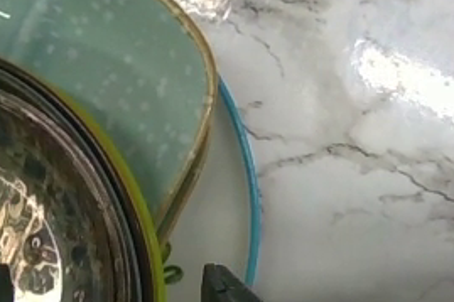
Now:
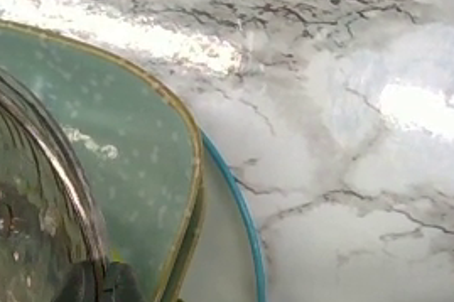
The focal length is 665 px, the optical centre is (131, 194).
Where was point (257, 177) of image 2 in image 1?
[259, 122]
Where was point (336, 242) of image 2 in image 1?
[334, 197]
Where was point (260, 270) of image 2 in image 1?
[256, 219]
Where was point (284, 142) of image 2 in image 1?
[293, 87]
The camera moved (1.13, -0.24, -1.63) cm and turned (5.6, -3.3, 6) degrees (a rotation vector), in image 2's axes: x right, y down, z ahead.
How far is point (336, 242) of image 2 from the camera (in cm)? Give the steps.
In image 1: (334, 197)
Lens distortion: small
Without the rotation = (334, 197) rotated by (-5.6, 3.3, -6) degrees = (380, 239)
Parallax in x = 380 - 336 = 44 px
Pixels from centre = 380 - 131 = 249 px
Depth = (focal length * move right - pixels from centre * move ahead) / parallax = (665 * 1.13 - 249 * (-1.63)) / 44 = (751.45 - (-405.87)) / 44 = 1157.32 / 44 = 26.3 cm
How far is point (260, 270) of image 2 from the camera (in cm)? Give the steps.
In image 1: (256, 219)
Lens distortion: small
Without the rotation = (256, 219) rotated by (-5.6, 3.3, -6) degrees = (303, 270)
Parallax in x = 303 - 260 = 43 px
Pixels from centre = 303 - 131 = 172 px
Depth = (focal length * move right - pixels from centre * move ahead) / parallax = (665 * 1.13 - 172 * (-1.63)) / 43 = (751.45 - (-280.36)) / 43 = 1031.81 / 43 = 24.0 cm
